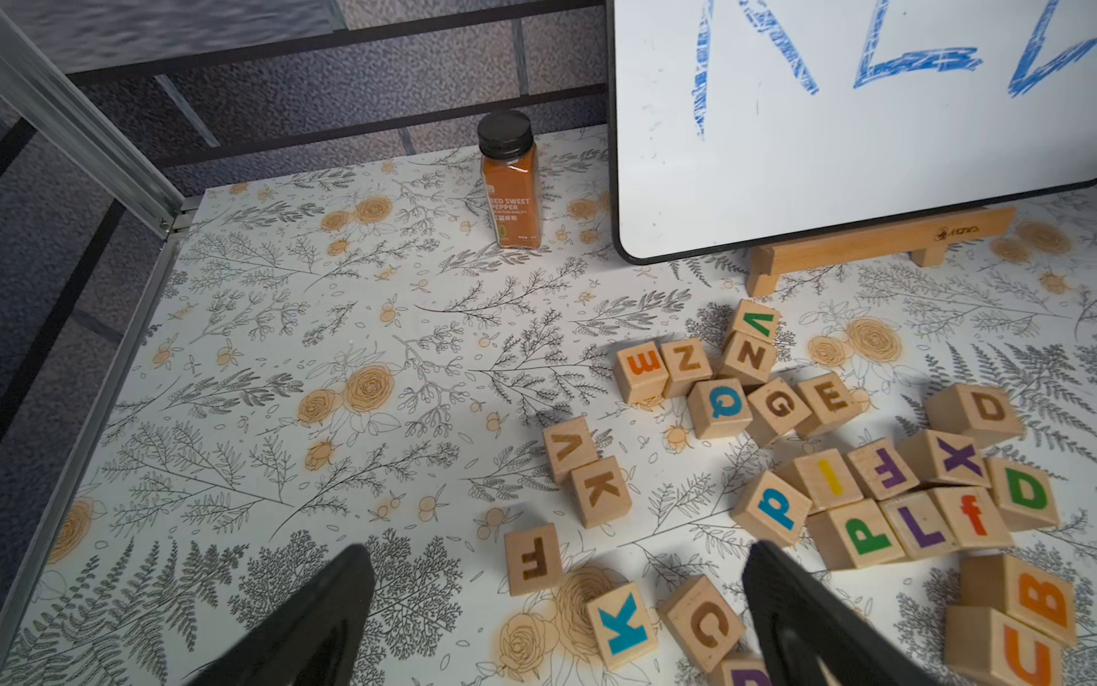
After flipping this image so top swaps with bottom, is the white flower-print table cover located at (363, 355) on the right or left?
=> Left
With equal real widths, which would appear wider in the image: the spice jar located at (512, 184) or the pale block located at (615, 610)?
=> The pale block
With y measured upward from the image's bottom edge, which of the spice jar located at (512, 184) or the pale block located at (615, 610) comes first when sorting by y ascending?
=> The pale block
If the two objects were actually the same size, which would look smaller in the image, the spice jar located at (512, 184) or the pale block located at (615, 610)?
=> The spice jar
